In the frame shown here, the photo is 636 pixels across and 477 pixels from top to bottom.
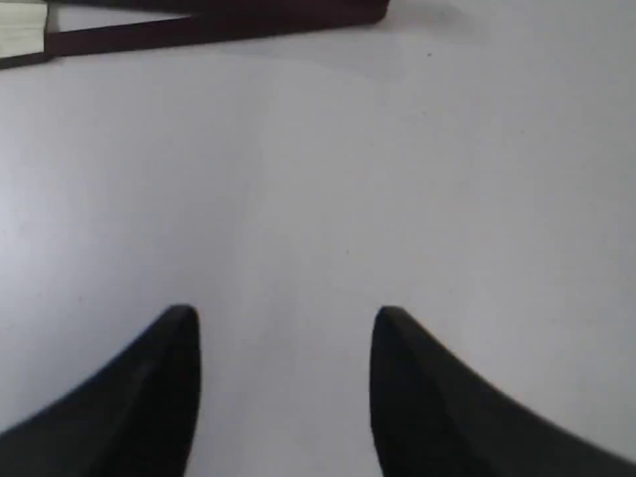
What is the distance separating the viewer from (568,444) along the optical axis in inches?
2.80

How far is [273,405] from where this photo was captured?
20.6cm

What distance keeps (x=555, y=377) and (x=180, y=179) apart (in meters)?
0.147

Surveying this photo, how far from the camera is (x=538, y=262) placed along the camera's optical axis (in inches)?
8.39

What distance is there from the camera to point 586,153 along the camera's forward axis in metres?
0.219

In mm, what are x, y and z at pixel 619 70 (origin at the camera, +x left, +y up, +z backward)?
(-112, 63, -227)

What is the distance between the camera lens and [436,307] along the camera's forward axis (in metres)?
0.213

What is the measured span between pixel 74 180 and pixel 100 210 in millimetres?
16

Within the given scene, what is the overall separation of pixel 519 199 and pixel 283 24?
0.357 ft

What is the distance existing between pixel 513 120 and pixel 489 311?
0.230 ft

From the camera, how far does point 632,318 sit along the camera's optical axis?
0.212 metres

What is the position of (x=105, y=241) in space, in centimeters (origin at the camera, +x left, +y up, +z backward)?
(7.7, -0.1, -21.3)

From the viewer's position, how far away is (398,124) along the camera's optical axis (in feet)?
0.727

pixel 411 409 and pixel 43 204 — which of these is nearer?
pixel 411 409

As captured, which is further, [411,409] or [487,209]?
[487,209]

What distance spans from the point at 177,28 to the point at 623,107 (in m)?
0.170

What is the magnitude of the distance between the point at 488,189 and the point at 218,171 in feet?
0.321

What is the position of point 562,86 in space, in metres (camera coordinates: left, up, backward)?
(-0.090, 0.056, -0.225)

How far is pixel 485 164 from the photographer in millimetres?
219

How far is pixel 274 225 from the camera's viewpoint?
0.216 m

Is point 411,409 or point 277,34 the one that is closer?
point 411,409
